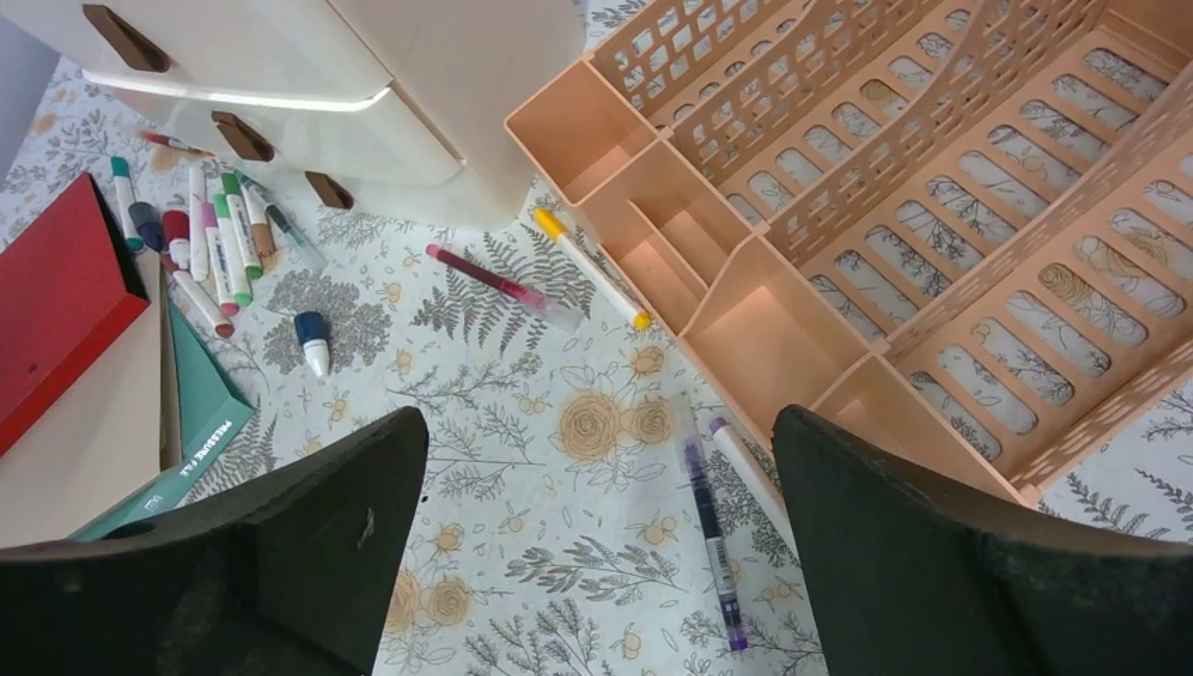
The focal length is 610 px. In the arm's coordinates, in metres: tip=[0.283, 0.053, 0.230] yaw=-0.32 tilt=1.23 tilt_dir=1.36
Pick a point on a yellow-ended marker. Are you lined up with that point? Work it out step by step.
Yellow-ended marker: at (628, 306)
Where the gripper would land if lowered vertically: (720, 498)
Offset right in the picture ≈ -0.049 m
Offset up in the picture ≈ 0.122 m
Picture right, in the arm's axes = (cos(yaw), sin(yaw)) = (cos(-0.32), sin(-0.32)) = (0.949, -0.315)
Picture up, in the arm's axes = (-sin(yaw), cos(yaw)) = (0.315, 0.949)
Move = offset right · picture right + offset up · picture up = -0.049 · (0.949, -0.315) + 0.122 · (0.315, 0.949) = (-0.008, 0.131) m
Goal = tip + move = (0.283, 0.053) + (-0.008, 0.131) = (0.275, 0.184) m
Distance to move = √((-0.008)² + 0.131²) = 0.131 m
Lined up (within 0.02 m)? 0.131 ≥ 0.02, so no
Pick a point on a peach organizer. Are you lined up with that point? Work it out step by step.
Peach organizer: at (871, 179)
Where the gripper would land if lowered vertically: (720, 498)
Offset right in the picture ≈ 0.102 m
Offset up in the picture ≈ 0.163 m
Picture right, in the arm's axes = (cos(yaw), sin(yaw)) = (cos(-0.32), sin(-0.32)) = (0.949, -0.315)
Picture up, in the arm's axes = (-sin(yaw), cos(yaw)) = (0.315, 0.949)
Move = offset right · picture right + offset up · picture up = 0.102 · (0.949, -0.315) + 0.163 · (0.315, 0.949) = (0.148, 0.123) m
Goal = tip + move = (0.283, 0.053) + (0.148, 0.123) = (0.431, 0.176) m
Distance to move = √(0.148² + 0.123²) = 0.192 m
Lined up (within 0.02 m)? 0.192 ≥ 0.02, so no
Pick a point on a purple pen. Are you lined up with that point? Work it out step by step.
Purple pen: at (681, 409)
Where the gripper would land if lowered vertically: (720, 498)
Offset right in the picture ≈ -0.020 m
Offset up in the picture ≈ 0.053 m
Picture right, in the arm's axes = (cos(yaw), sin(yaw)) = (cos(-0.32), sin(-0.32)) = (0.949, -0.315)
Picture up, in the arm's axes = (-sin(yaw), cos(yaw)) = (0.315, 0.949)
Move = offset right · picture right + offset up · picture up = -0.020 · (0.949, -0.315) + 0.053 · (0.315, 0.949) = (-0.002, 0.057) m
Goal = tip + move = (0.283, 0.053) + (-0.002, 0.057) = (0.281, 0.110) m
Distance to move = √((-0.002)² + 0.057²) = 0.057 m
Lined up (within 0.02 m)? 0.057 ≥ 0.02, so no
